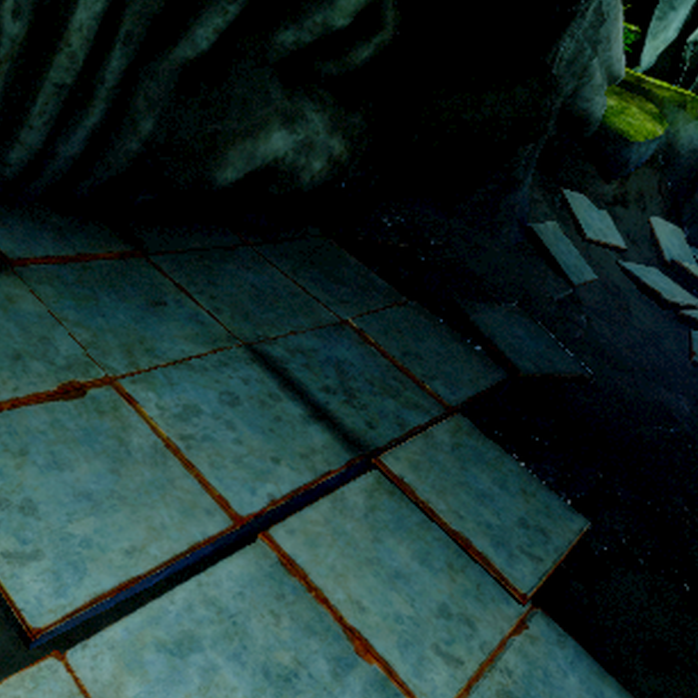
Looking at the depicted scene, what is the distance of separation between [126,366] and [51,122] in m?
1.09

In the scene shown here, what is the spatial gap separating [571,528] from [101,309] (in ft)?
7.57

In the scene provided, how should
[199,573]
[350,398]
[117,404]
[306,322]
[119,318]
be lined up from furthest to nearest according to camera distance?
[306,322] > [350,398] > [119,318] > [117,404] > [199,573]

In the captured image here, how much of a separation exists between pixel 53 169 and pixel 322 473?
1.86m

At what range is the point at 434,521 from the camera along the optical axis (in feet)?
9.91

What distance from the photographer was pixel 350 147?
10.6 ft

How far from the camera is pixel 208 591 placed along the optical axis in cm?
230

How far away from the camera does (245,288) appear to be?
3946 millimetres

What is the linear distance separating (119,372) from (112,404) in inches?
8.0

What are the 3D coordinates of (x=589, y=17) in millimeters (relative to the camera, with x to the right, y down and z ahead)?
(2573, -3594, 7826)

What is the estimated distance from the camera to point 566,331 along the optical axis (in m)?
6.12

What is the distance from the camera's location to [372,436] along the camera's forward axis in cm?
336

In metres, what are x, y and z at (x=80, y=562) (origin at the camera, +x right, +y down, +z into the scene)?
(-0.80, 0.63, 2.16)

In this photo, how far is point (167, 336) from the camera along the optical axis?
326cm

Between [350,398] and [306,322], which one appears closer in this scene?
[350,398]

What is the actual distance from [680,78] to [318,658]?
11.6 metres

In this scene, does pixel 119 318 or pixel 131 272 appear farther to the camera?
pixel 131 272

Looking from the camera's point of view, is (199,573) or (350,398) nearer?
(199,573)

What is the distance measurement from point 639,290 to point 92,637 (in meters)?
7.81

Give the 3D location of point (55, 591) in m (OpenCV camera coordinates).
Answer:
(-0.83, 0.68, 2.05)

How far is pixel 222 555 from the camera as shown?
8.33 feet

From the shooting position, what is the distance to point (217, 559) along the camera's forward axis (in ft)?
8.24

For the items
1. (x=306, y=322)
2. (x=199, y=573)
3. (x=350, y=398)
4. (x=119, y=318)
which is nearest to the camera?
(x=199, y=573)
